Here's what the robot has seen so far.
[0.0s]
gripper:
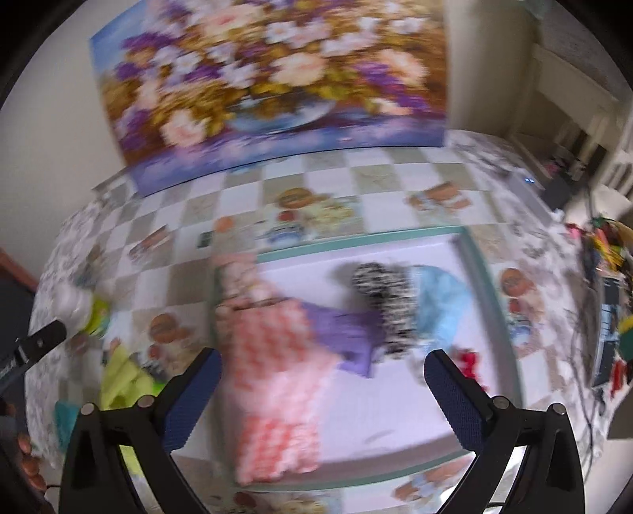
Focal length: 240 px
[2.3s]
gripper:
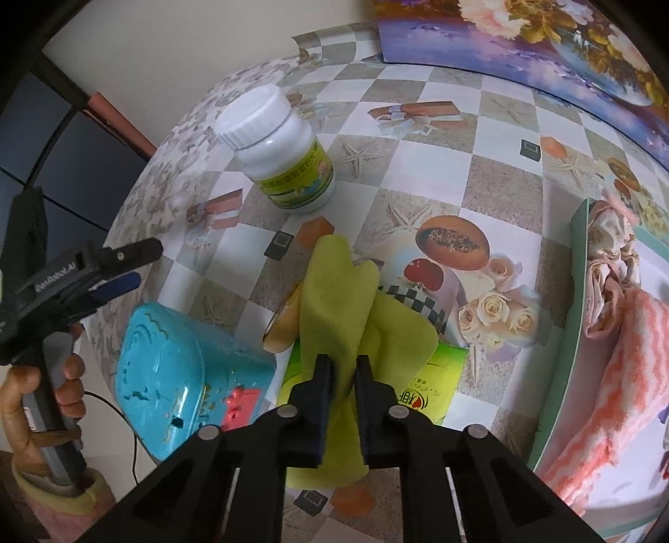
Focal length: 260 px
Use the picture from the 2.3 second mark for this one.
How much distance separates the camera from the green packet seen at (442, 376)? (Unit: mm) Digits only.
121
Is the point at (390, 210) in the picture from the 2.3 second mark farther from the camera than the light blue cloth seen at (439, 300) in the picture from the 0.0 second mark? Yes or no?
No
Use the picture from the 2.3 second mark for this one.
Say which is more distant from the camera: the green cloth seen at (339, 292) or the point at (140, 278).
point at (140, 278)
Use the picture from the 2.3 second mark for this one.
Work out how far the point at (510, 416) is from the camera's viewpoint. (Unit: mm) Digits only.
120
